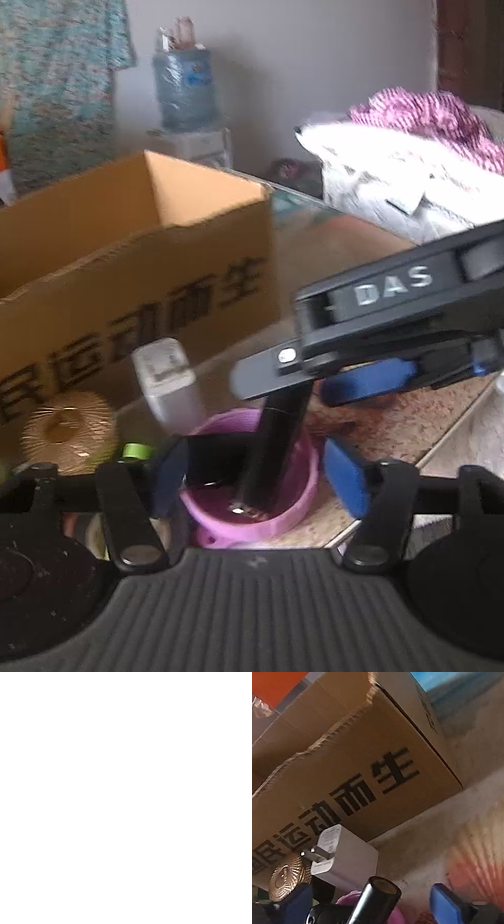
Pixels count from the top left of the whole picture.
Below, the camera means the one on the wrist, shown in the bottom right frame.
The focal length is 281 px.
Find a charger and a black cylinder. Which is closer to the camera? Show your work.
Charger: pixel (344, 862), depth ≈ 22.7 cm
Black cylinder: pixel (366, 920), depth ≈ 15.2 cm
Compare the depths: 15.2 < 22.7
Answer: black cylinder
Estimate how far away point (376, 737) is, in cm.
18.8
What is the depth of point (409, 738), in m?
0.190
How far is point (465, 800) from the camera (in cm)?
22.5
